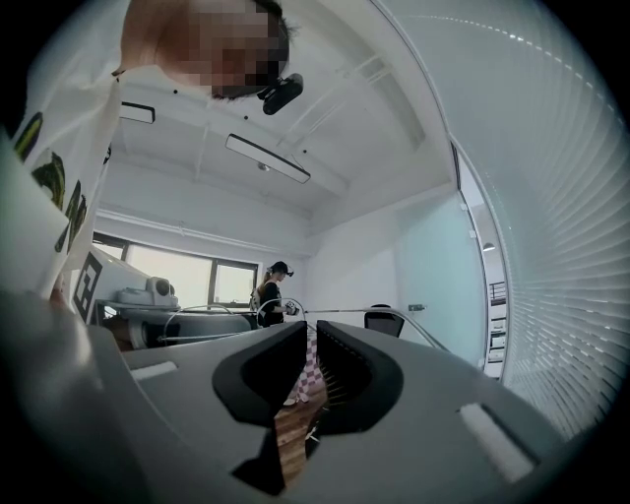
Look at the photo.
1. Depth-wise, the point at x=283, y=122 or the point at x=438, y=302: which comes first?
The nearer one is the point at x=438, y=302.
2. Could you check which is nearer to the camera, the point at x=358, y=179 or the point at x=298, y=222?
Pretty sure it's the point at x=358, y=179.
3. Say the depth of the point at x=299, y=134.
Looks like 5.5 feet.
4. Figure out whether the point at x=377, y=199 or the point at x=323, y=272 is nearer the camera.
The point at x=377, y=199, I think.
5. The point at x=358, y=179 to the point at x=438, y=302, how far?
Somewhere around 7.3 feet.
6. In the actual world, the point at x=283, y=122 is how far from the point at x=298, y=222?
roughly 6.1 feet
